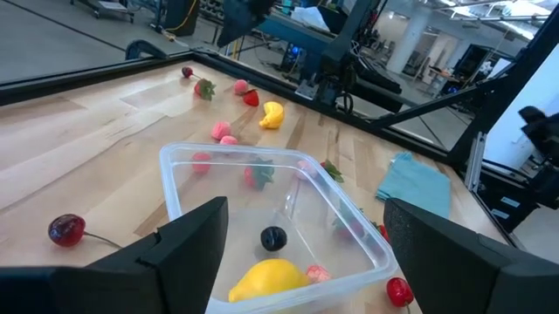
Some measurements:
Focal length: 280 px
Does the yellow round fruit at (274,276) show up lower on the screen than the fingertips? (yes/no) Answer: Yes.
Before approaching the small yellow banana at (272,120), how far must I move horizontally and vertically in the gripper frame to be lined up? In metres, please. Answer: It's 0.029 metres left and 0.059 metres down.
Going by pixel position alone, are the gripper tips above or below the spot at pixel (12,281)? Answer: In the photo, the gripper tips are above the spot at pixel (12,281).
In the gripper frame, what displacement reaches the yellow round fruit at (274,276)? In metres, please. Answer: It's 0.016 metres left, 0.095 metres down and 0.069 metres forward in the gripper's frame.
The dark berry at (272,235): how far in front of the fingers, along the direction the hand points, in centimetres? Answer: That'd be 14.8 centimetres.
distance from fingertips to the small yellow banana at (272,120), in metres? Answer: It's 0.442 metres.
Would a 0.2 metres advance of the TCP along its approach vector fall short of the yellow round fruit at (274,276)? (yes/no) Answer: no
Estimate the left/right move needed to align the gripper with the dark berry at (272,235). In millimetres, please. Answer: Maybe 20 millimetres left.
